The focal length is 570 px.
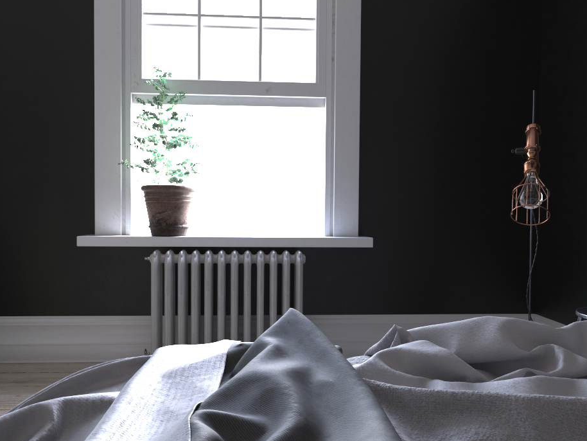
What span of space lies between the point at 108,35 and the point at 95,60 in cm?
19

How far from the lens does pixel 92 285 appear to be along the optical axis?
161 inches

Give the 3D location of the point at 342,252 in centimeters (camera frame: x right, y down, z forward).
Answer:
(36, 24, 420)

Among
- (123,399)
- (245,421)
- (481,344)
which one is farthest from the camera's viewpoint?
(481,344)

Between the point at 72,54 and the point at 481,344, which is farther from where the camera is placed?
the point at 72,54

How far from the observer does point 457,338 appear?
4.81ft

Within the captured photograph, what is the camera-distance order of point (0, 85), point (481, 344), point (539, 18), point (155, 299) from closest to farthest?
point (481, 344), point (155, 299), point (0, 85), point (539, 18)

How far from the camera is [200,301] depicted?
4.13 meters

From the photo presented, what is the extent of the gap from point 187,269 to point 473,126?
2339 millimetres

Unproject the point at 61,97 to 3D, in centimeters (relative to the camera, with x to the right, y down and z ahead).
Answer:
(-164, -87, 404)

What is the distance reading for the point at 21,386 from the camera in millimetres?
3496

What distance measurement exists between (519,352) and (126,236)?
9.69 feet

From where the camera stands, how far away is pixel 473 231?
4269 millimetres

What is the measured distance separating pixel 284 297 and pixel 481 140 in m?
1.90

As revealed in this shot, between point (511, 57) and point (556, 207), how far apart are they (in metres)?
1.17

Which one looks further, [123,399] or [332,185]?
[332,185]

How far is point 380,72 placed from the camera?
420 cm

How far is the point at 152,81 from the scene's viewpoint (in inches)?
152

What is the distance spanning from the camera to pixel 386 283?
166 inches

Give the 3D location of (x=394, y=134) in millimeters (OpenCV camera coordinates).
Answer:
(742, -637, 4212)

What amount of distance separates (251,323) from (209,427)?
10.7ft

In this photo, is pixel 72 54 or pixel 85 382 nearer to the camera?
pixel 85 382

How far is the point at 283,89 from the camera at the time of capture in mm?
4042
